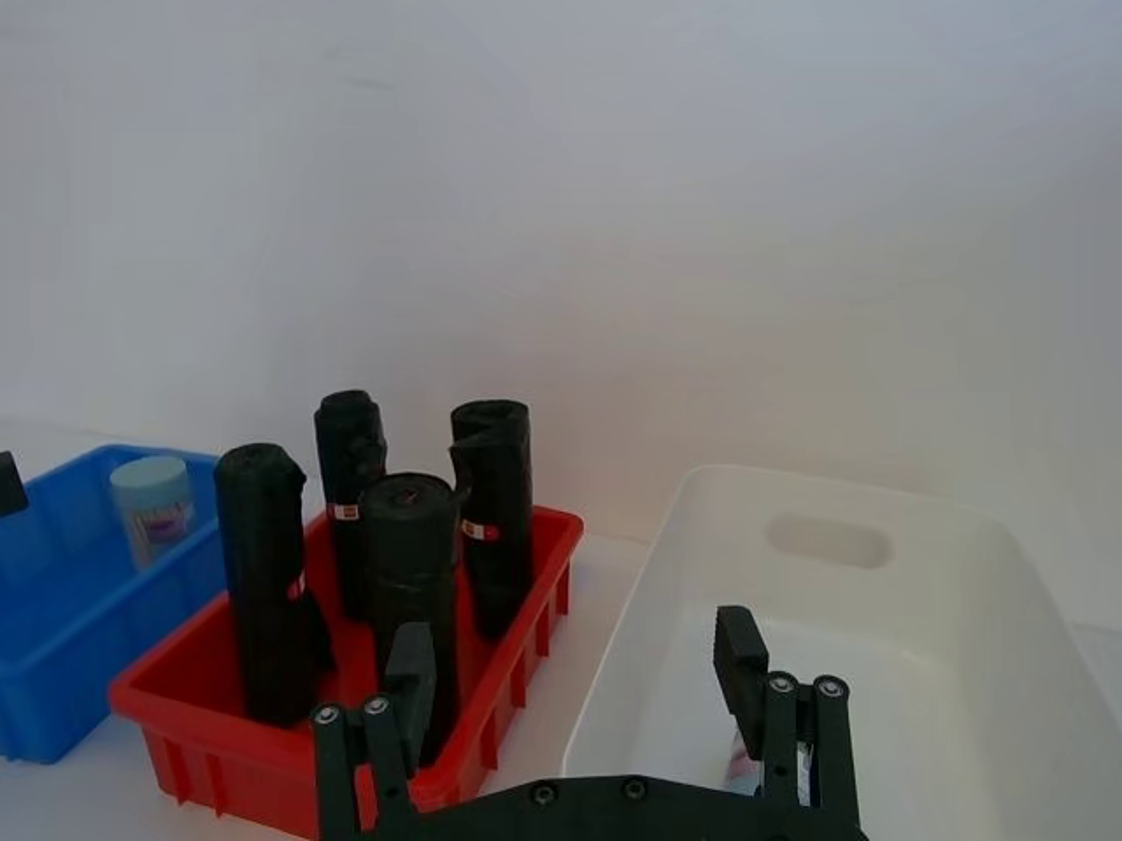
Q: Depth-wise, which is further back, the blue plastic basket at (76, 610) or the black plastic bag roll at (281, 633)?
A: The blue plastic basket.
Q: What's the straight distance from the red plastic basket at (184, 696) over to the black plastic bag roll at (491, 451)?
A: 0.206 m.
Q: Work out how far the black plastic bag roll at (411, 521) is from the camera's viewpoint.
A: 0.301 m.
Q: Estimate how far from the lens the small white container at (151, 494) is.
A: 0.487 m.
